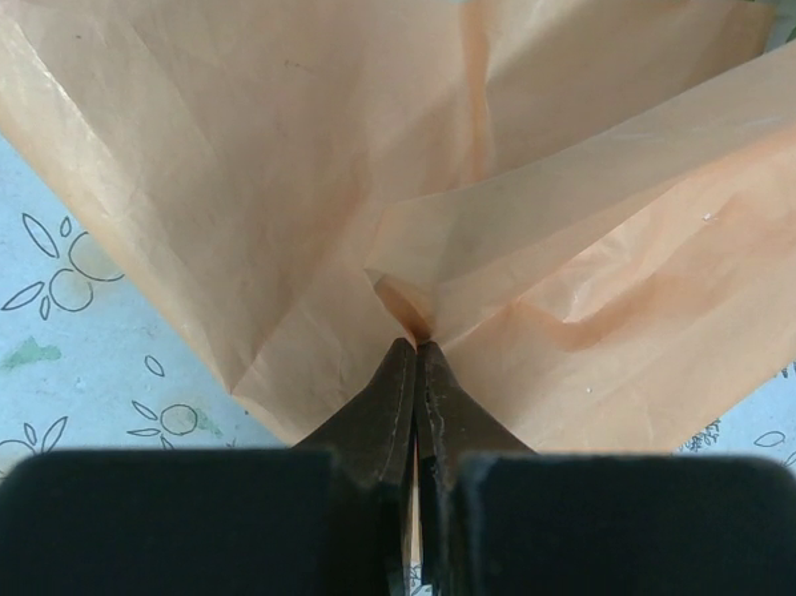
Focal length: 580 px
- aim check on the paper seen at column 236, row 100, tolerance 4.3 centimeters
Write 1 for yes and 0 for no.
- 0
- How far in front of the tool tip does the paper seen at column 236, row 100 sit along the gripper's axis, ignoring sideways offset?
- About 3 centimeters.
